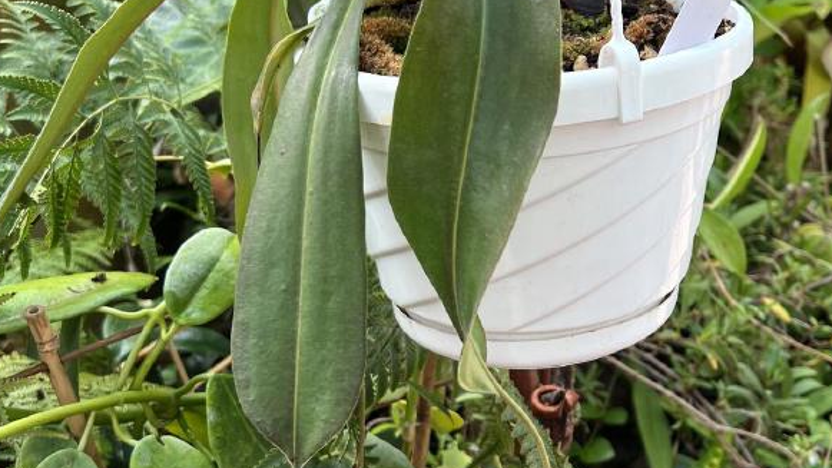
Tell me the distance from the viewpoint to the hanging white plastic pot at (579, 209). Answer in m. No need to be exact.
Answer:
Roughly 0.65 m.
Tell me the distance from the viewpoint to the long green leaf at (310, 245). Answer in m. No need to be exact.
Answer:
Roughly 0.59 m.
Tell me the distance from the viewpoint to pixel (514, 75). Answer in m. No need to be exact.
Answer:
Roughly 0.56 m.
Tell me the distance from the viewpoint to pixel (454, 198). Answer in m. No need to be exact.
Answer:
Roughly 0.57 m.
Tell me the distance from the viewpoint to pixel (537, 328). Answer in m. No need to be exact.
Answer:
Roughly 0.68 m.
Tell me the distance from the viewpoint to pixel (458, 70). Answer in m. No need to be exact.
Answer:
Roughly 0.57 m.
